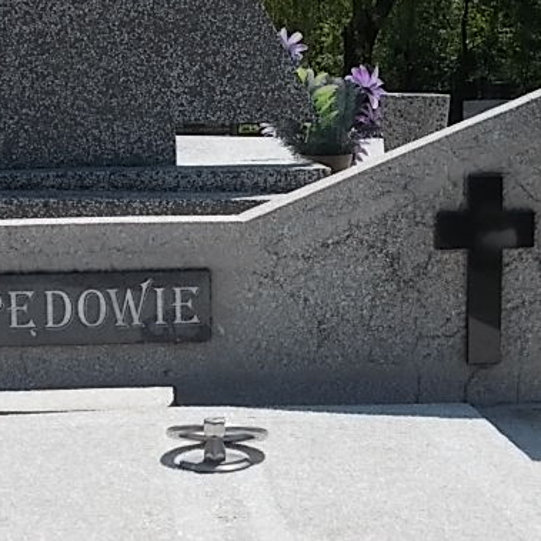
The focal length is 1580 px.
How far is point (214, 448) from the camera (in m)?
1.924
